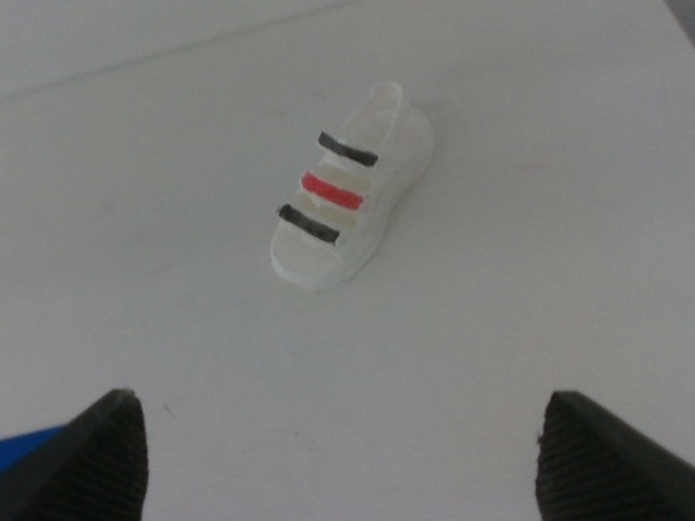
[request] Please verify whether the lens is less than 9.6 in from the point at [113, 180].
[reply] no
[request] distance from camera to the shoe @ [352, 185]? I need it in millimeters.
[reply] 350
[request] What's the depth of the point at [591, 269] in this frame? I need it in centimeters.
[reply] 34.3
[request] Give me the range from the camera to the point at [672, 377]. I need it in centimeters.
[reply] 30.7
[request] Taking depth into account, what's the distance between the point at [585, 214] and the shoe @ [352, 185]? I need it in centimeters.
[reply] 12.5
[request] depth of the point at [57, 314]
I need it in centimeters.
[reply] 39.1
